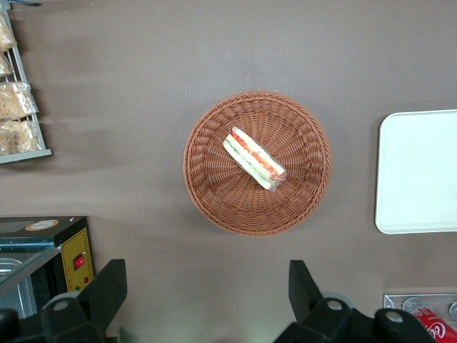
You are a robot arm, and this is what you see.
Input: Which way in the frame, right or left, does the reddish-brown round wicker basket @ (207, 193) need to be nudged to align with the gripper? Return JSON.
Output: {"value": "right"}
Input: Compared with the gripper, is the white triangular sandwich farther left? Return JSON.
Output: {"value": false}
